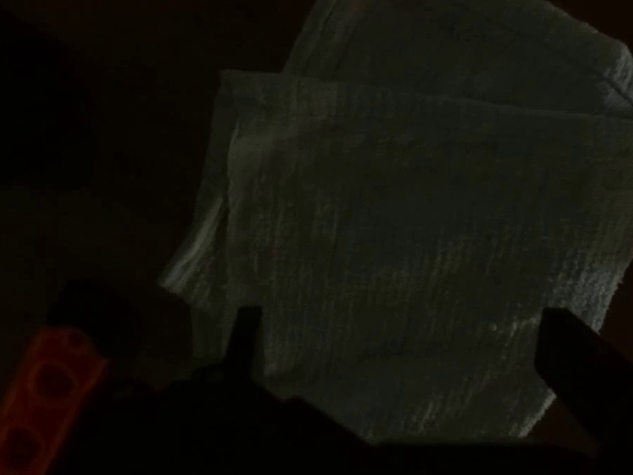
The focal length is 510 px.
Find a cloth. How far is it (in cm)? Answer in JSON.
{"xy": [436, 209], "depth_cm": 23.7}
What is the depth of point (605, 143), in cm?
21.5
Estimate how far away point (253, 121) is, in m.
0.234
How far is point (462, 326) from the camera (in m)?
0.247
